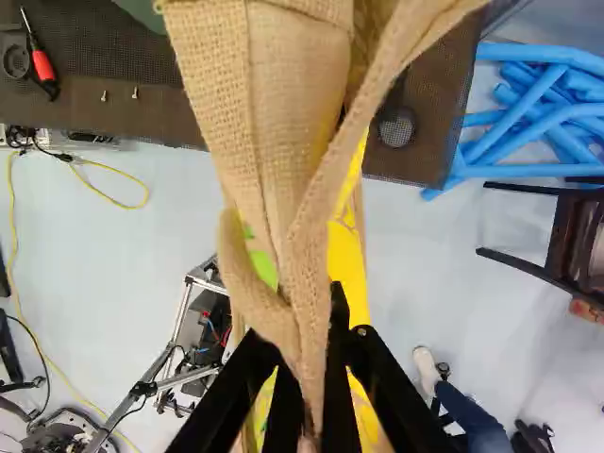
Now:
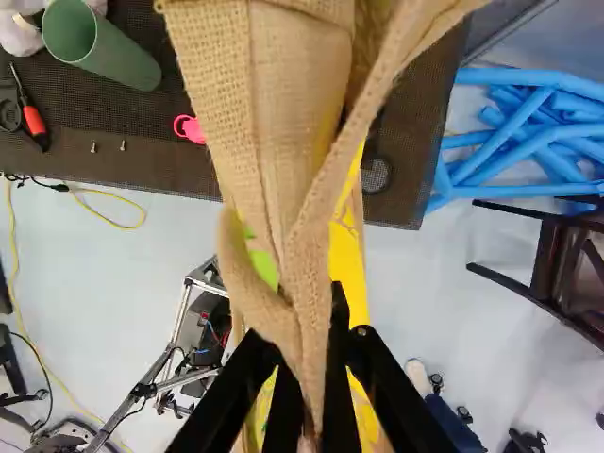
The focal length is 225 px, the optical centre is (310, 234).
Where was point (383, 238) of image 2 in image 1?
[392, 220]
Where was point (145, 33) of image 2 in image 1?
out of view
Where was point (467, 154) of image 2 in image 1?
[479, 134]
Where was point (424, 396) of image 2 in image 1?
[432, 386]
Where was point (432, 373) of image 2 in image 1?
[439, 361]
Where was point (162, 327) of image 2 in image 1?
[165, 311]
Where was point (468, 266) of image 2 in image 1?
[478, 251]
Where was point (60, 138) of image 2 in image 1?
[69, 86]
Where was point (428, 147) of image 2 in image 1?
[455, 99]
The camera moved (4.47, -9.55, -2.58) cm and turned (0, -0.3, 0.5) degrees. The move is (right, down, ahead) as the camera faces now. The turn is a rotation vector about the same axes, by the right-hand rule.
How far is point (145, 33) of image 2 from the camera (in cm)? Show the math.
In image 1: out of view, so can't triangulate
Depth ~ 43.1 cm
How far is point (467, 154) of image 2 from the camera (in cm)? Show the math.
In image 1: (479, 134)
Lens distortion: small
Without the rotation = (479, 134) rotated by (0, 0.3, -0.5) degrees = (480, 132)
Parallax in y = 132 - 154 = -22 px
Pixels from centre = 132 - 234 = -102 px
Depth = (focal length * move down - pixels from centre * move ahead) / parallax = (225 * (-9.55) - (-102) * (-2.58)) / (-22) = (-2148.75 - 263.16) / (-22) = -2411.91 / (-22) = 109.6 cm
